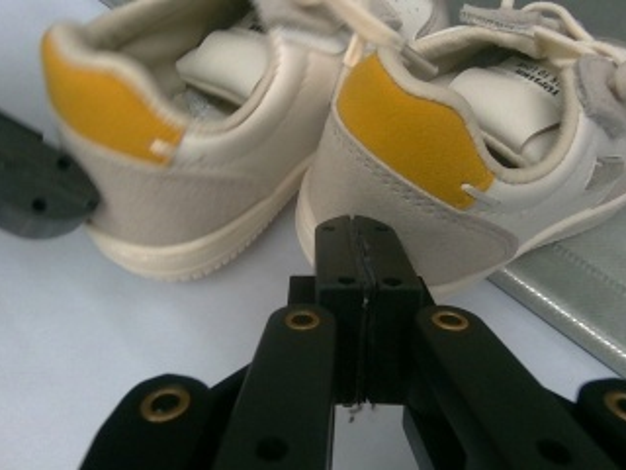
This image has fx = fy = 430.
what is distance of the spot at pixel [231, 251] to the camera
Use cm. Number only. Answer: 13.6
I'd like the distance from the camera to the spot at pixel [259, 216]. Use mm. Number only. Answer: 132
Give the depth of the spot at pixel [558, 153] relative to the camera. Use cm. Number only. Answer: 10.0
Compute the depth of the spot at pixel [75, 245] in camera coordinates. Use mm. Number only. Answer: 155
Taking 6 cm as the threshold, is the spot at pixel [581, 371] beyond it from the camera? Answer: yes
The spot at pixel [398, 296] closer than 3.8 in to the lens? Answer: yes
